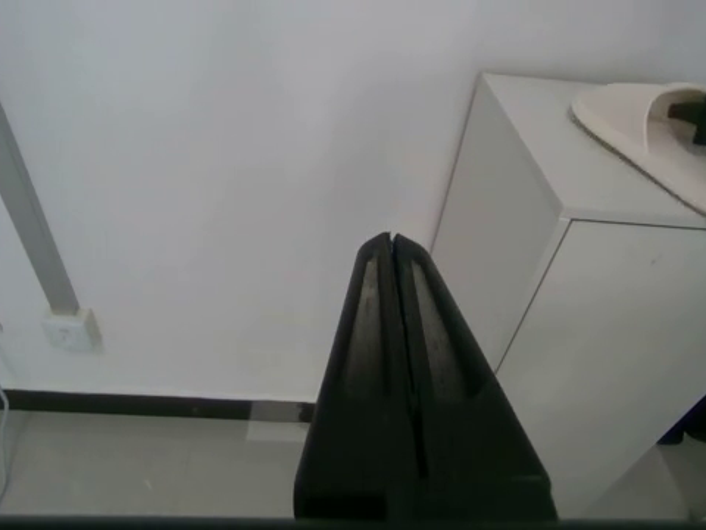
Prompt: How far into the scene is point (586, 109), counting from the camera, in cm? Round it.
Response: ~46 centimeters

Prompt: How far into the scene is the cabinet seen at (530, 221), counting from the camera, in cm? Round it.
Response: ~40 centimeters

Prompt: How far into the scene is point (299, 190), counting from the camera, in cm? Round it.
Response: ~67 centimeters

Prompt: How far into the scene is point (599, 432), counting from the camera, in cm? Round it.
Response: ~57 centimeters

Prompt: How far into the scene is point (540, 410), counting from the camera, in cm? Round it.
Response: ~52 centimeters

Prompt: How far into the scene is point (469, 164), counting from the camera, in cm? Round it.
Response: ~57 centimeters

